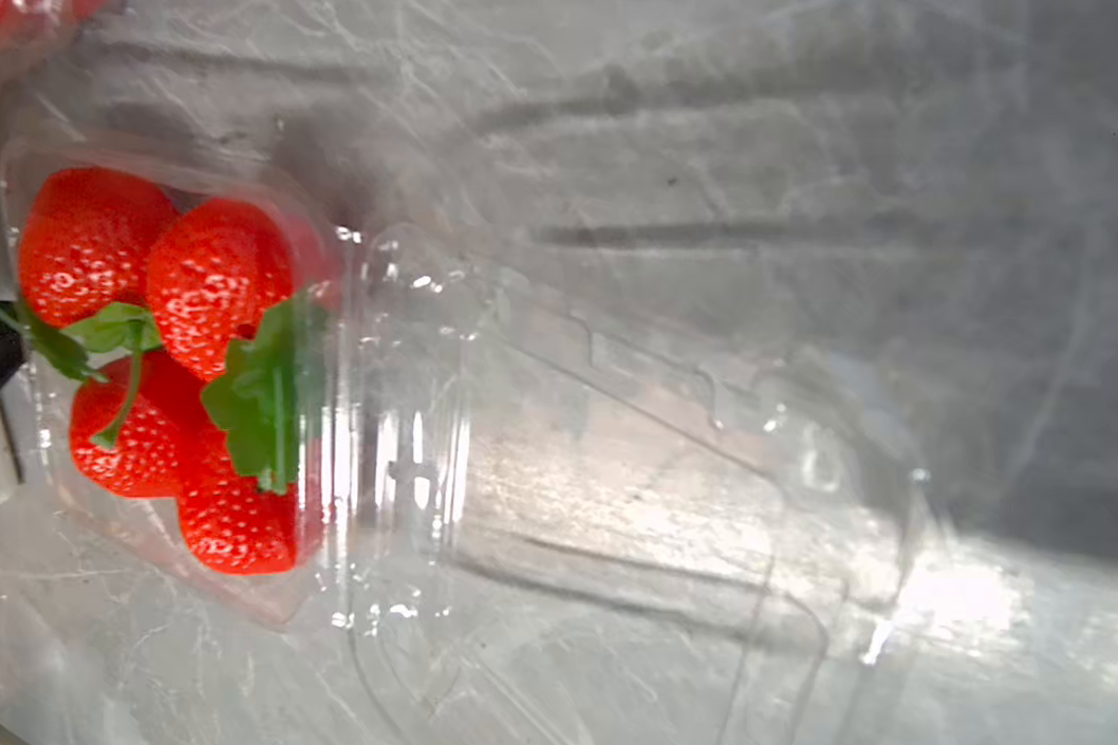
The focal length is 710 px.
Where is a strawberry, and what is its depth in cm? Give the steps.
Position in the image: (99, 217)
Opposite edges: (57, 327), (120, 172)
Apparent size = sqrt((120 - 57)^2 + (327 - 172)^2) = 167 px
Real size: about 3.8 cm
Depth = focal length * real size / apparent size = 710 * 3.8 / 167 = 16.2 cm
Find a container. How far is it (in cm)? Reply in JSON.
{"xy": [607, 564], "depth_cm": 15.7}
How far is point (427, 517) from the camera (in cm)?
17.9
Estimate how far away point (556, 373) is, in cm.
15.0
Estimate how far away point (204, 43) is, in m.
0.170
